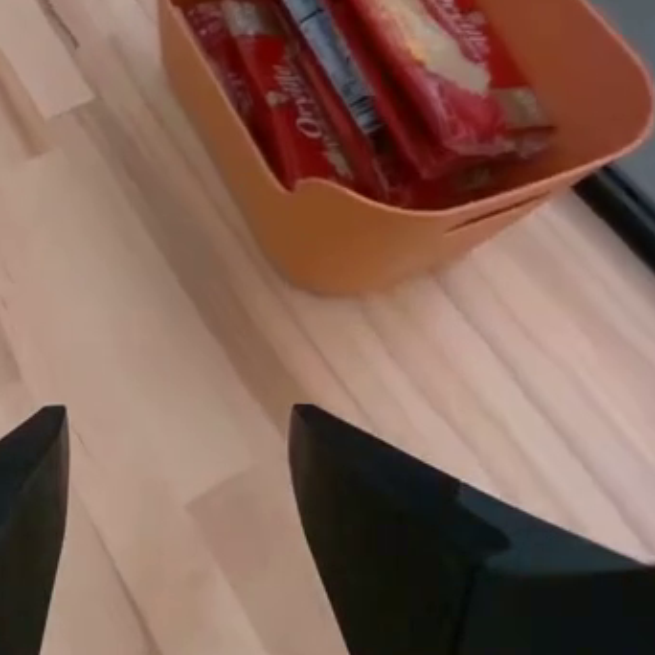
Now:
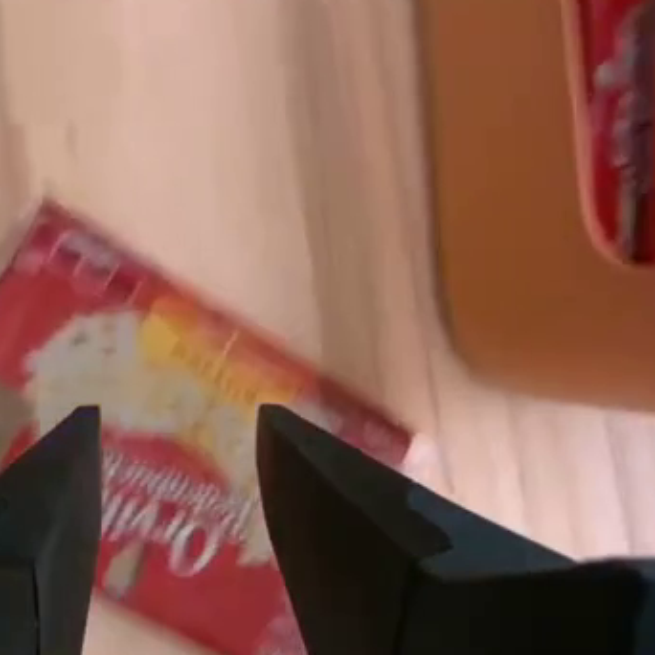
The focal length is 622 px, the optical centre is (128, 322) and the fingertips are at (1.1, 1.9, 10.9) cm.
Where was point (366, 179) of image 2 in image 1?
[195, 215]
